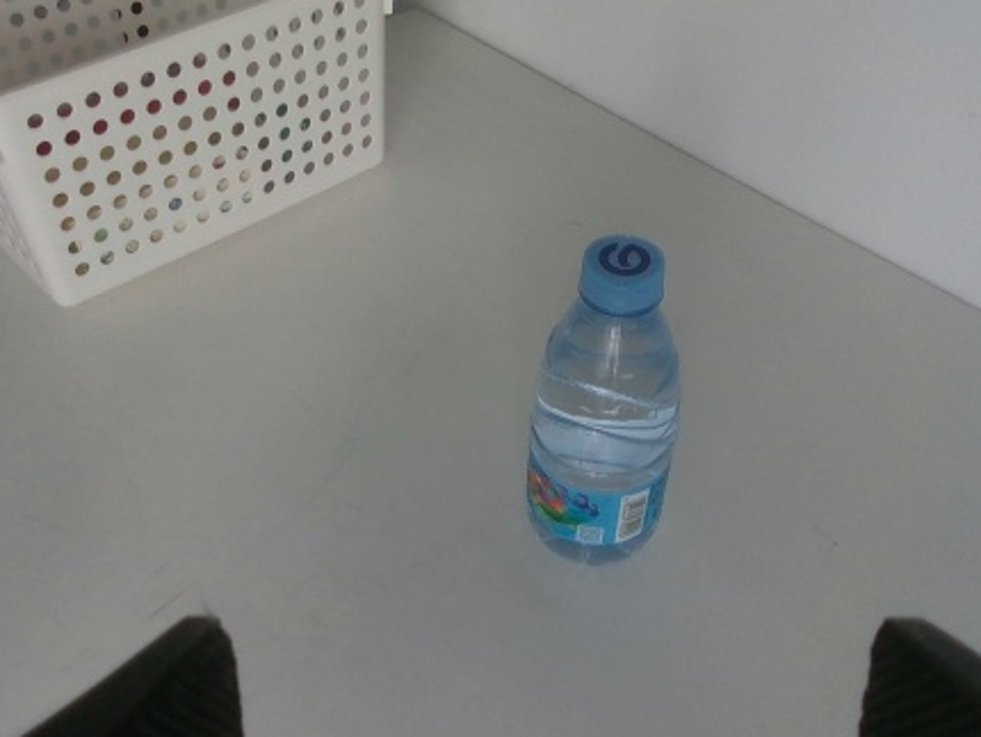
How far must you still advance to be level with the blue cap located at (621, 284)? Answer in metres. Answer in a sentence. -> Along where the gripper points, the separation between its tips and the blue cap located at (621, 284) is 0.266 metres.
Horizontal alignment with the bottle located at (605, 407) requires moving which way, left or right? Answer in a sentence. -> The bottle located at (605, 407) lies to the gripper's right.
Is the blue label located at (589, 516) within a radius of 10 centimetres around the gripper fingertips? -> no
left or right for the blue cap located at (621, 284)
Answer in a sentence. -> Relative to my fingers, the blue cap located at (621, 284) is on my right.
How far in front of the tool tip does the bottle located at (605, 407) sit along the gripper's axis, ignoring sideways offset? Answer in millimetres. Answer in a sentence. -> Measured along the approach axis, the fingertips are short of the bottle located at (605, 407) by 282 millimetres.
